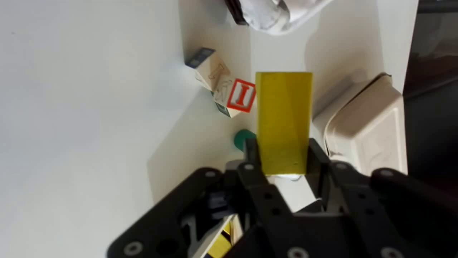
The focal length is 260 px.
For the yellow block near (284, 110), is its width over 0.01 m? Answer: Yes.
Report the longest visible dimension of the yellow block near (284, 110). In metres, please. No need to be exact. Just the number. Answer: 0.06
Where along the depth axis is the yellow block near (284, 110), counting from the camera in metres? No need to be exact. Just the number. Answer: 0.15
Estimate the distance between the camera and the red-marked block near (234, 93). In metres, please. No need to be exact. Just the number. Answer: 0.26
